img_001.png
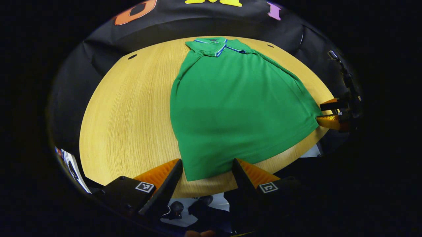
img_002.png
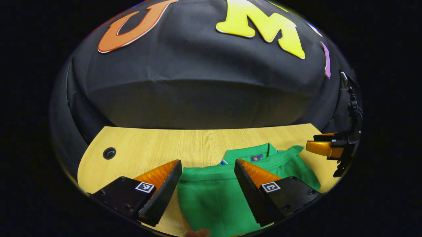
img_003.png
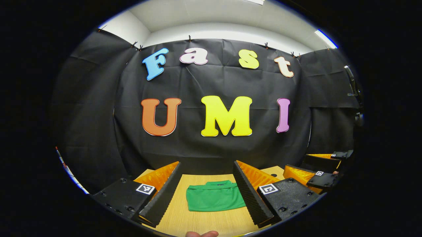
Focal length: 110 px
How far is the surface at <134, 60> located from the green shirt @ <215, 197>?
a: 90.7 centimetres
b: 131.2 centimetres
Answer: b
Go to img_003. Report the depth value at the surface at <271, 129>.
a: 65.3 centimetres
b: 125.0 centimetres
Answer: a
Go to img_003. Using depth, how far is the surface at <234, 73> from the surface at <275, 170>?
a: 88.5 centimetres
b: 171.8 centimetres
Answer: a
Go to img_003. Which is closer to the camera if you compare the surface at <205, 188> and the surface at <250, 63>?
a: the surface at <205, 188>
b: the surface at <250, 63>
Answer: a
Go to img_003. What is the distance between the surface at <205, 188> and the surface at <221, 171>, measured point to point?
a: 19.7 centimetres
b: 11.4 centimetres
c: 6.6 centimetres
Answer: a
